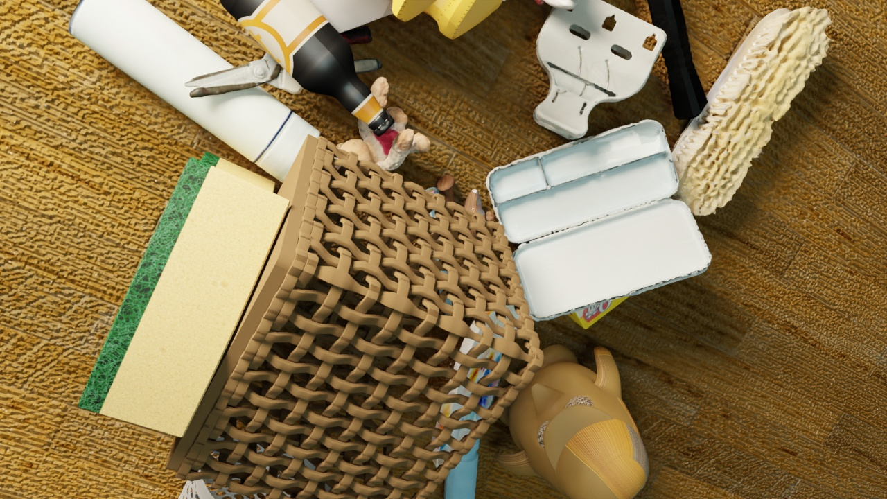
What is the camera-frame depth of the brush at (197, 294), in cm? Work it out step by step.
Opposite edges: (244, 168), (130, 422)
Actual size across the view ≈ 24.4 cm
Size in the image = √((244 - 130)² + (422 - 168)²) = 278 px
Focal length ≈ 640 px
Depth = focal length × actual size / size in the image = 640 × 24.4 / 278 = 56.2 cm
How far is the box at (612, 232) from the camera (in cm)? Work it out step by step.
Opposite edges: (516, 269), (690, 210)
Actual size across the view ≈ 20.4 cm
Size in the image = √((690 - 516)² + (269 - 210)²) = 184 px
Depth = focal length × actual size / size in the image = 640 × 20.4 / 184 = 71.0 cm
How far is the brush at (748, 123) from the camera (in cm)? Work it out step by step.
Opposite edges: (825, 9), (692, 211)
Actual size across the view ≈ 28.9 cm
Size in the image = √((825 - 692)² + (211 - 9)²) = 242 px
Depth = focal length × actual size / size in the image = 640 × 28.9 / 242 = 76.4 cm
